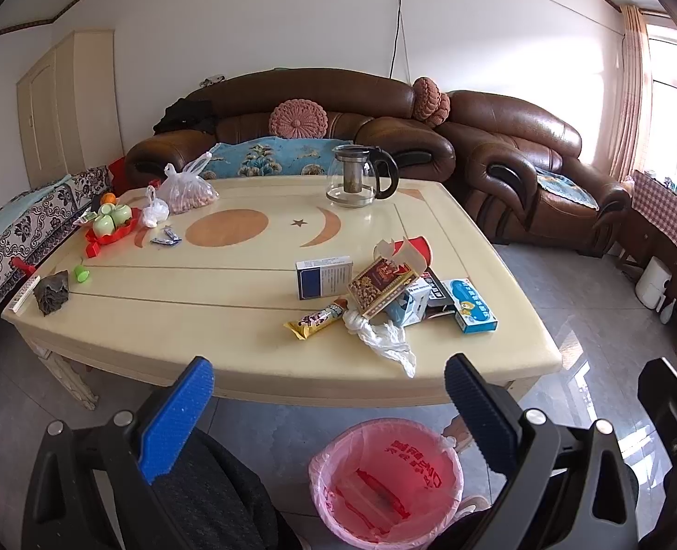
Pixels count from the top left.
As for point 330,143 and point 203,395, the farther away is point 330,143.
The depth of point 418,458 is 490 millimetres.
In camera coordinates, point 490,394 has a depth of 77 millimetres.
